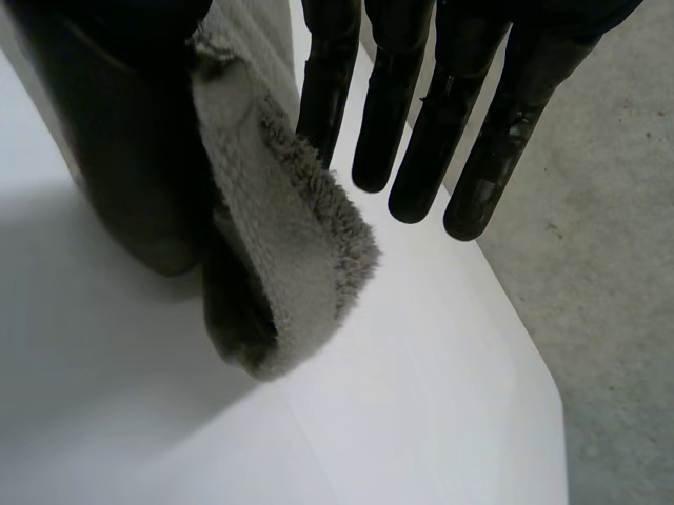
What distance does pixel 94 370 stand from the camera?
0.417 ft

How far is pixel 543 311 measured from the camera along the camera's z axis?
2.110 ft

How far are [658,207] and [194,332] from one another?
635mm

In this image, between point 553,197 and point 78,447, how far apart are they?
0.65 meters

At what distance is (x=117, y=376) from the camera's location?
0.13 meters

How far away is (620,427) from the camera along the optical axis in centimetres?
62.4

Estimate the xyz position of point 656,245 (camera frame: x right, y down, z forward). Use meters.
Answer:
(0.442, -0.005, 0.561)

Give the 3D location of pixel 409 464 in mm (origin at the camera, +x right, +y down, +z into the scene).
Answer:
(43, 122, 233)

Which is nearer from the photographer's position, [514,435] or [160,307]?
[160,307]

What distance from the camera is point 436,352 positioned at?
332 millimetres

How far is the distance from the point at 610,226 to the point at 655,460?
0.36 metres

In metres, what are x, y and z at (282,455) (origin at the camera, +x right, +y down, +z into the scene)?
(-0.020, 0.084, 0.168)

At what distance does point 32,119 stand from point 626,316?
708 millimetres

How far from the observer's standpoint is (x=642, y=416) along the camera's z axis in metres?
0.61

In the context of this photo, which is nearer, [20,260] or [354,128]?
[20,260]

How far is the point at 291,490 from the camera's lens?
6.42 inches

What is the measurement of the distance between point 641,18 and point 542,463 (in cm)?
55.4

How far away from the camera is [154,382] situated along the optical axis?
0.14 meters

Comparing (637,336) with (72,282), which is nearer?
(72,282)

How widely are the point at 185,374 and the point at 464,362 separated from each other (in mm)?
285

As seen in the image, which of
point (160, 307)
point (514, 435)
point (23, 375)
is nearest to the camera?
point (23, 375)

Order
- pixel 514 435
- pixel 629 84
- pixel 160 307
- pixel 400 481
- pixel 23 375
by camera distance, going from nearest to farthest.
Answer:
pixel 23 375 → pixel 160 307 → pixel 400 481 → pixel 514 435 → pixel 629 84

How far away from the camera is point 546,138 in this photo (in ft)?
1.96
